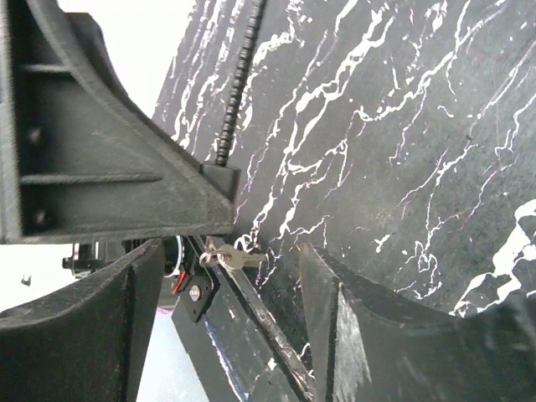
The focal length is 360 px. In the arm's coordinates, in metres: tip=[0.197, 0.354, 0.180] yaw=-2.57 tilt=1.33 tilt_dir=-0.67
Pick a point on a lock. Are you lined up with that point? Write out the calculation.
Lock: at (222, 181)
Going straight down, the gripper lands at: (424, 271)
Gap right in the picture ≈ 0.000 m
Gap up in the picture ≈ 0.027 m
Picture right, in the arm's axes = (cos(yaw), sin(yaw)) = (cos(-2.57), sin(-2.57)) = (-0.841, -0.541)
Picture up, in the arm's axes = (-sin(yaw), cos(yaw)) = (0.541, -0.841)
Move = gap right × picture right + gap up × picture up = 0.000 × (-0.841, -0.541) + 0.027 × (0.541, -0.841) = (0.015, -0.023) m
New position = tip + move = (0.197, 0.354) + (0.015, -0.023) = (0.212, 0.331) m
Length of the move = √(0.015² + (-0.023)²) = 0.027 m
Lined up (within 0.02 m)? 0.027 ≥ 0.02, so no
